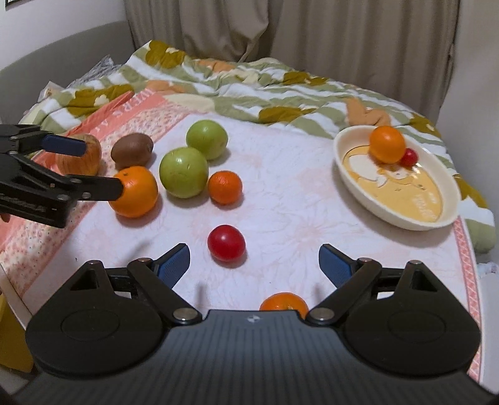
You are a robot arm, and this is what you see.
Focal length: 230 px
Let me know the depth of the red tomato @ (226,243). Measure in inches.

7.5

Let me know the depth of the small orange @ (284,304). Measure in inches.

5.8

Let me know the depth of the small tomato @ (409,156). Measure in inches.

11.6

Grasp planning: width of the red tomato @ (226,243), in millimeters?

32

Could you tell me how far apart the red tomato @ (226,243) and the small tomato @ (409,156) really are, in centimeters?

29.8

